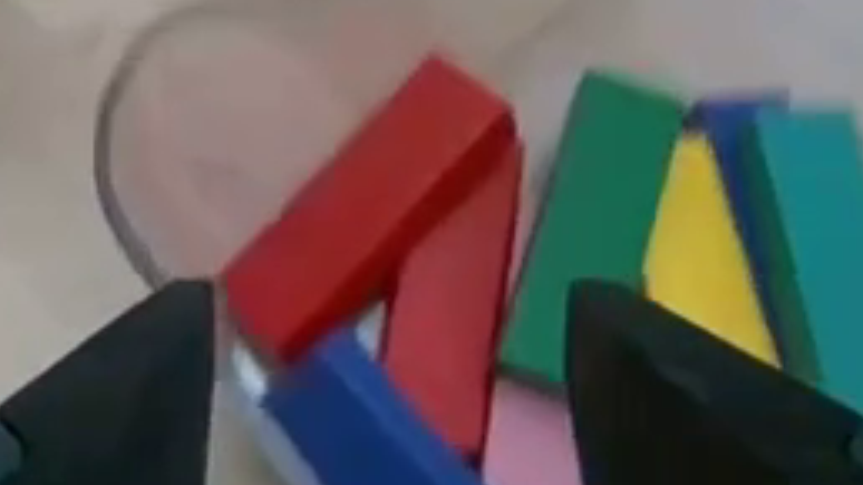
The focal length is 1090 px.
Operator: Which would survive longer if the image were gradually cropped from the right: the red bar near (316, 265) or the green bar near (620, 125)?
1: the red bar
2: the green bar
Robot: 1
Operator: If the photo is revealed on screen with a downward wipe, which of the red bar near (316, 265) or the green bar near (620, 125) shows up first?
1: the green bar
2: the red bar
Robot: 1
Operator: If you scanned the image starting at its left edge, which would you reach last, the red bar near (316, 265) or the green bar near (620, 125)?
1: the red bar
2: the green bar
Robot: 2
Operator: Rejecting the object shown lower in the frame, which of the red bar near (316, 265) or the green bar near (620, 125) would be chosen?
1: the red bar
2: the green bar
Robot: 2
